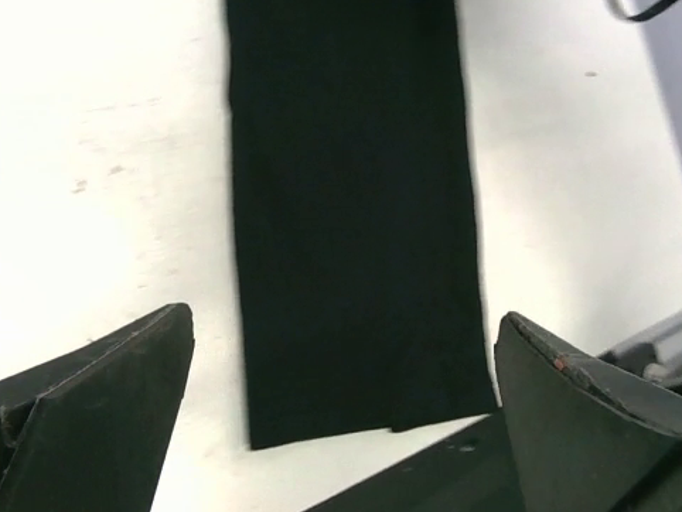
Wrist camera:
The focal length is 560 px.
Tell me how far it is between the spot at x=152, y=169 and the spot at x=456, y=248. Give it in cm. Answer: 25.8
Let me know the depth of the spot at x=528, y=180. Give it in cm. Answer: 53.6
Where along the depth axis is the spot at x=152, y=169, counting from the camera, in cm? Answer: 39.3
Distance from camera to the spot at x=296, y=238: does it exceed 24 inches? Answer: Nope.
